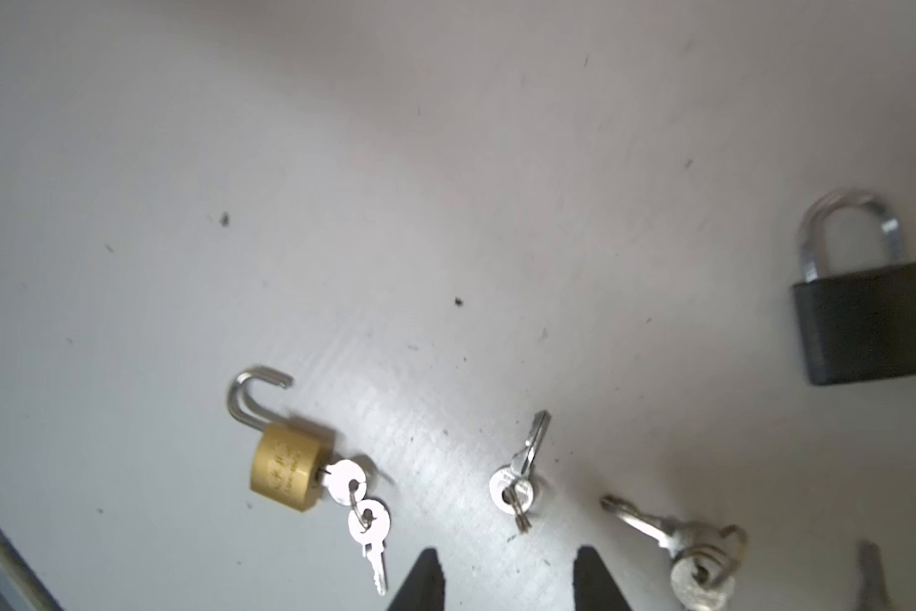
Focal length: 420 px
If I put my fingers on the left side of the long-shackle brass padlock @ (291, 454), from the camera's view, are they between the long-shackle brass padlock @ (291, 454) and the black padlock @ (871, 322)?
no
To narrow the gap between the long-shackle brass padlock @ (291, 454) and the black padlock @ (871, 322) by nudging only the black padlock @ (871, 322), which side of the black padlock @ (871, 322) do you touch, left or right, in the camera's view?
right
